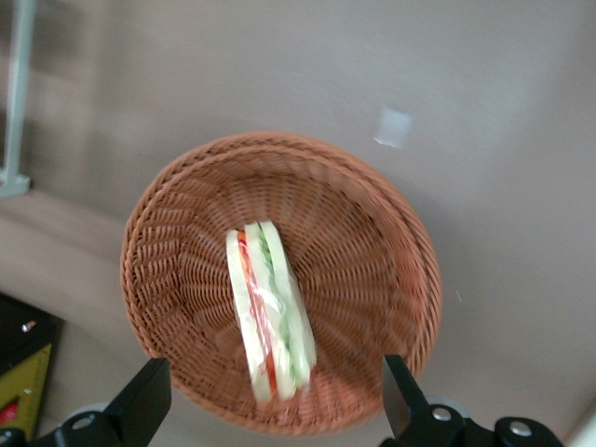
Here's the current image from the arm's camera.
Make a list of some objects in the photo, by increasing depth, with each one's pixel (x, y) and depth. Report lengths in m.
wrapped sandwich: [277, 337], 0.282 m
brown wicker basket: [364, 263], 0.349 m
light blue metal stand: [12, 182], 0.379 m
black and yellow box: [29, 334], 0.396 m

